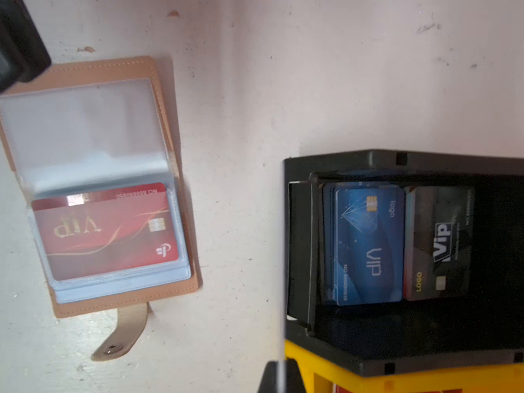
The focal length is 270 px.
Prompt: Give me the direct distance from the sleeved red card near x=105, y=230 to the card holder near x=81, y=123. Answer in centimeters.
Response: 6.9 cm

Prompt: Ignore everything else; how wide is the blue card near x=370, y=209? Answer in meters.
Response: 0.058 m

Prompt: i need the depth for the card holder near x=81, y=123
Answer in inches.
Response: 7.0 in

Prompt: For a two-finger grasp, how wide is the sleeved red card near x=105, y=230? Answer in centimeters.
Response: 5.4 cm

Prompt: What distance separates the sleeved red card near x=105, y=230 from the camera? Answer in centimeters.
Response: 18.6 cm

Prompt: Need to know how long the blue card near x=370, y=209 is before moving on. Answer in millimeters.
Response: 87 mm

